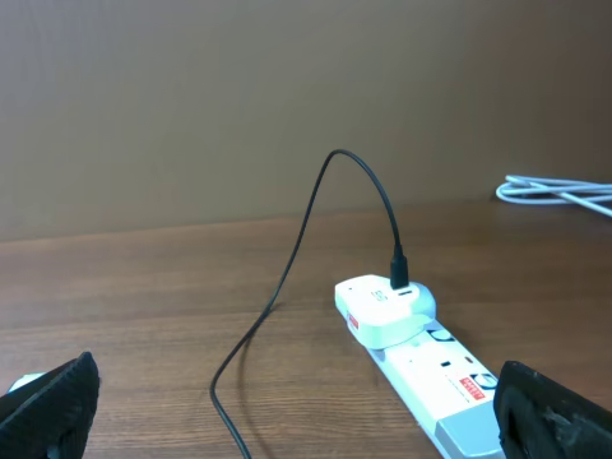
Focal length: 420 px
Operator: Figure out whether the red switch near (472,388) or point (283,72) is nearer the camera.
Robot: The red switch near (472,388).
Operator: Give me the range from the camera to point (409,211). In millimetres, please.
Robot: 614 mm.
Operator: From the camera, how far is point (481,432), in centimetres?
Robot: 25.7 cm.
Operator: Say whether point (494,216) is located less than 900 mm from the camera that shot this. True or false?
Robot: True.
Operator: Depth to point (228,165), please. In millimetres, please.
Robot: 601 mm.
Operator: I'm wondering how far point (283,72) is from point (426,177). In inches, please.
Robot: 10.1 in.
